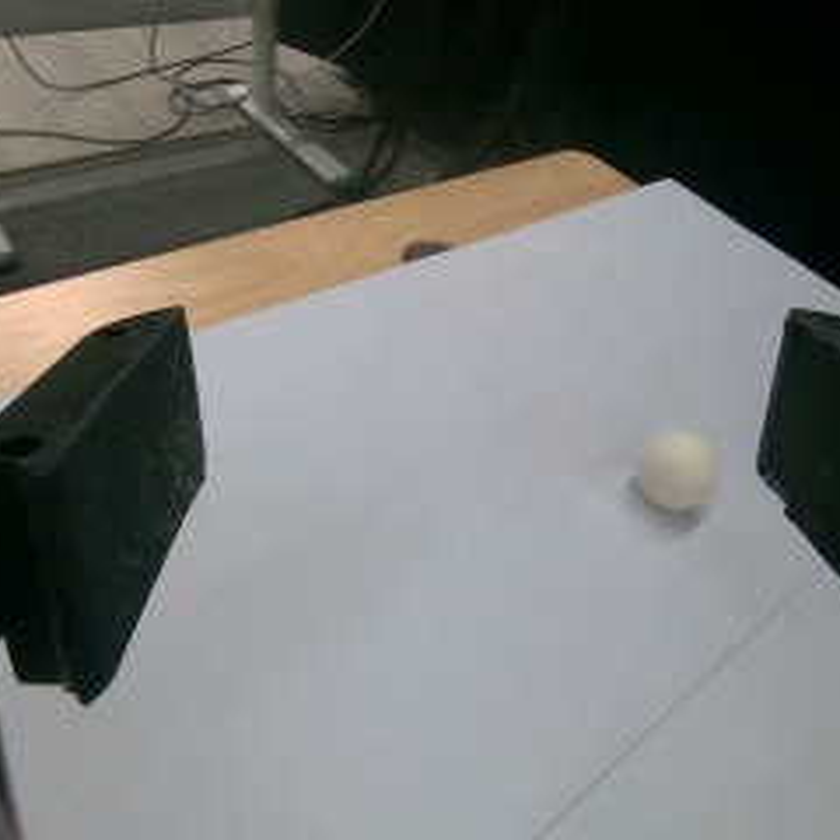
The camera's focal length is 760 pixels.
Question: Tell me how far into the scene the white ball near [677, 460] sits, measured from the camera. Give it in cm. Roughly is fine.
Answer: About 37 cm

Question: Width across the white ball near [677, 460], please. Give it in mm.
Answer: About 36 mm

